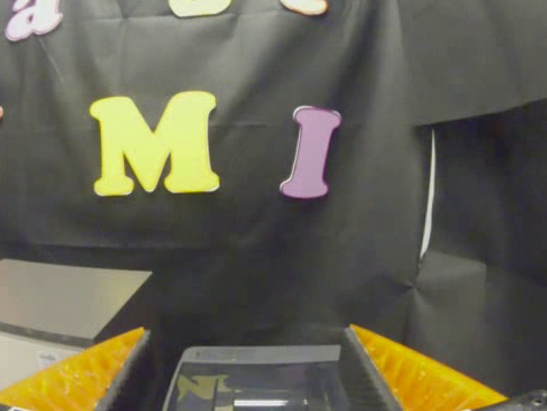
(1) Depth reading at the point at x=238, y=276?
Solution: approximately 110.9cm
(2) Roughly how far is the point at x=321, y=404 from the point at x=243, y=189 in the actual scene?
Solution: approximately 68.0cm
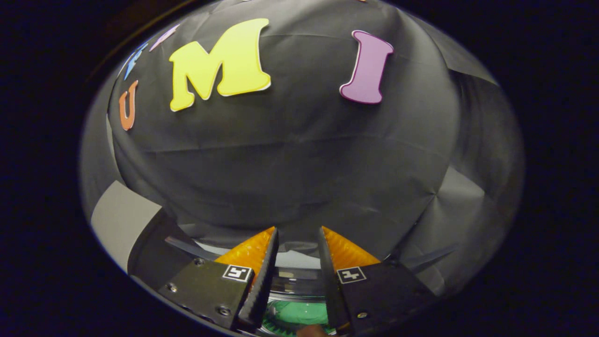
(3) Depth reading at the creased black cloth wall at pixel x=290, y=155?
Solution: approximately 48.7cm
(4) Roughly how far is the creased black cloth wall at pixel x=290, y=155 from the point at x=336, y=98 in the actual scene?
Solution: approximately 25.0cm
